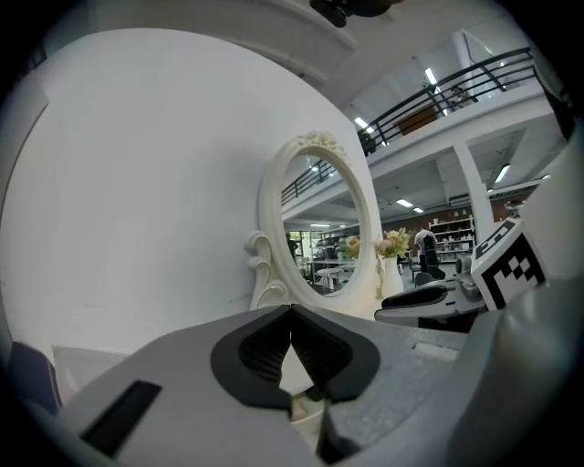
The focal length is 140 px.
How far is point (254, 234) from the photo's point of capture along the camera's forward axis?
0.321 m

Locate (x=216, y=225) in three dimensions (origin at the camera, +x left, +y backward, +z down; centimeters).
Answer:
(18.9, -32.4, -2.3)

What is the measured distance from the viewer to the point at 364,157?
80.6 centimetres

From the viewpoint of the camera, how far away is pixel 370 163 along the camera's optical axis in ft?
8.215

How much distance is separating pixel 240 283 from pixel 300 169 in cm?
42.5

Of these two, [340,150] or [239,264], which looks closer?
[239,264]

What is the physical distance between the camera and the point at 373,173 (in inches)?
99.76

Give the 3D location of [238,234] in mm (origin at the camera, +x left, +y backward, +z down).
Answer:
(139, -349, 0)

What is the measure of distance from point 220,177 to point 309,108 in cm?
64.3

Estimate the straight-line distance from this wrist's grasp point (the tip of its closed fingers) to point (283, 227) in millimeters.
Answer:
258

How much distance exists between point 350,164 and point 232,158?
51.0 cm

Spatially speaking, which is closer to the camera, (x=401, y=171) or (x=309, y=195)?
(x=309, y=195)

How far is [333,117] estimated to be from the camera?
2.301 feet

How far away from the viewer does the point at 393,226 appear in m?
4.978

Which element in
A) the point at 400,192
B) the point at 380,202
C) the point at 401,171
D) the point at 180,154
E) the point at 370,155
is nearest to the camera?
the point at 180,154

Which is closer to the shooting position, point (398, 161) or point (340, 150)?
point (340, 150)

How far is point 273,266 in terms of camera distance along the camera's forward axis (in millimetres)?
335

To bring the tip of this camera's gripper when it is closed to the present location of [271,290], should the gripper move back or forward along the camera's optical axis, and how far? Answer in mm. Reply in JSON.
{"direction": "forward", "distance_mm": 213}

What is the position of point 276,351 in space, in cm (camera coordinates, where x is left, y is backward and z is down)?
(1.1, -8.1, 8.4)

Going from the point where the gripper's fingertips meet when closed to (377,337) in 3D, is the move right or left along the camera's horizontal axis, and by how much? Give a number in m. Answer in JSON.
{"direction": "right", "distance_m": 0.035}

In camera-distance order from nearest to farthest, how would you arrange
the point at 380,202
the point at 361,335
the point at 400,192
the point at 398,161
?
the point at 361,335 < the point at 398,161 < the point at 400,192 < the point at 380,202

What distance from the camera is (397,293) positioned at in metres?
0.510

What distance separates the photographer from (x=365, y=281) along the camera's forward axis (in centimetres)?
53.2

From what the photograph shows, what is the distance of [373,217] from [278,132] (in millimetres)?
589

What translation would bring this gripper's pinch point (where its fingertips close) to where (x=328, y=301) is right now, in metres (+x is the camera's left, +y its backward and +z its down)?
(-0.108, -0.293, 0.158)

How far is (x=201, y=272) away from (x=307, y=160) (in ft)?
1.677

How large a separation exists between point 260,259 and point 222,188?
8.50 inches
